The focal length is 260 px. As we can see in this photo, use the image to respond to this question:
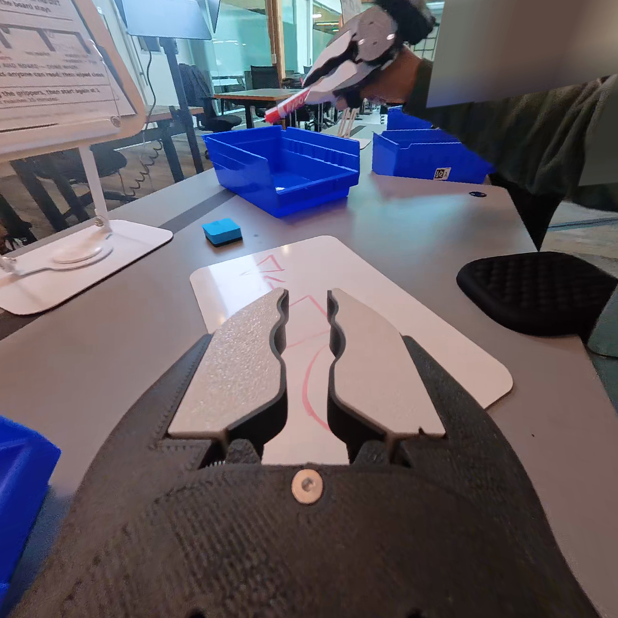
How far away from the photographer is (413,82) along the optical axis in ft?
1.271

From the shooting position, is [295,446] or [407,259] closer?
[295,446]

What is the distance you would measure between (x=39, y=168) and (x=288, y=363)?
2026mm

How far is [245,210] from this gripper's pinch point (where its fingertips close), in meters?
0.440

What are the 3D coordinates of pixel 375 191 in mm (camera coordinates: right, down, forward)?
(152, -268, 594)

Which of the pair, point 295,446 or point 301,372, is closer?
point 295,446

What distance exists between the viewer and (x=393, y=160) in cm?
65.1

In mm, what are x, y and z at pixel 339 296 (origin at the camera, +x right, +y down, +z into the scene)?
(14, -6, 119)

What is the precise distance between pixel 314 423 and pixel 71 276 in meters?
0.378

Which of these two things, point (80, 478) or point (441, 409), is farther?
point (80, 478)

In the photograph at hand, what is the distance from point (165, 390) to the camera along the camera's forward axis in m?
0.073

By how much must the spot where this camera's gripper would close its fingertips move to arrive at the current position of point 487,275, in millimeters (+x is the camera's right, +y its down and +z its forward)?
(218, -32, 171)

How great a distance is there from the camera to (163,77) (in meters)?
4.372

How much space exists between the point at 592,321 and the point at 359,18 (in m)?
0.485

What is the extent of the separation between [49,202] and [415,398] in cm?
220.0

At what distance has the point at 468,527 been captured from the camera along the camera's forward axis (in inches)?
1.76

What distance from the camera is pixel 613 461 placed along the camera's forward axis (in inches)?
7.20

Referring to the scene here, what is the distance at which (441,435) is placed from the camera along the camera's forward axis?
63mm

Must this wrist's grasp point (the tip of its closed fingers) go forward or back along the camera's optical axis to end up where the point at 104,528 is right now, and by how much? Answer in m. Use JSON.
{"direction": "back", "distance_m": 0.097}

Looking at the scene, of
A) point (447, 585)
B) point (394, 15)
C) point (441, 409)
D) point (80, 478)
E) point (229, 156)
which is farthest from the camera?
point (229, 156)

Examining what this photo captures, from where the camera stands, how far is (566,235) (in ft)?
6.581

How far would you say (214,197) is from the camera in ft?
1.878

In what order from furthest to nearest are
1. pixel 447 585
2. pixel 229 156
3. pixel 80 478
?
pixel 229 156, pixel 80 478, pixel 447 585

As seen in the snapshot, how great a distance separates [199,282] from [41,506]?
240mm

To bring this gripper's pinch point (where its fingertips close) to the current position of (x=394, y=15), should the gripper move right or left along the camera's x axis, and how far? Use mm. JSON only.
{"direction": "right", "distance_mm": 105}

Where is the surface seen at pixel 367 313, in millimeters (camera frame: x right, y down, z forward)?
(24, 2, 108)

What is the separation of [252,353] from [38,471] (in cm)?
17.2
